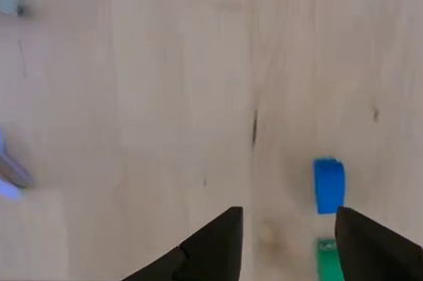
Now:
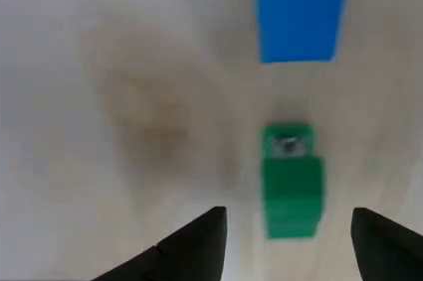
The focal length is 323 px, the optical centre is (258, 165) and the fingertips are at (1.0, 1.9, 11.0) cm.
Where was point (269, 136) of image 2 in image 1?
[319, 245]
